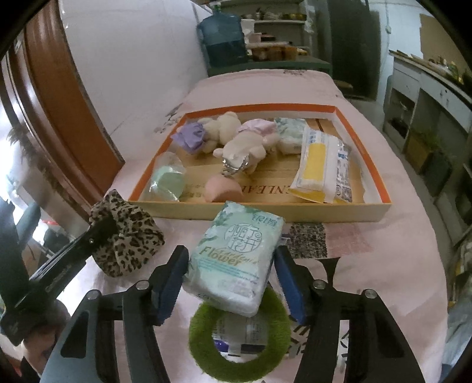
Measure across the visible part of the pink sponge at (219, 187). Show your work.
Actual span ≈ 3.7 cm
Opposite edges: (204, 187), (241, 187)
Span in pixels = 241 − 204 = 37 px
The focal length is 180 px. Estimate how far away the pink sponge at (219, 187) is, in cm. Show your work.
Depth = focal length × actual span ÷ span in pixels = 180 × 3.7 ÷ 37 = 18.0 cm
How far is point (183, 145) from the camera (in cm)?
25.0
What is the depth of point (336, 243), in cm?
15.5
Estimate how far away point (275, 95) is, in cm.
40.7
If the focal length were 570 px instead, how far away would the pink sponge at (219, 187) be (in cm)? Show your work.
Depth = focal length × actual span ÷ span in pixels = 570 × 3.7 ÷ 37 = 57.0 cm
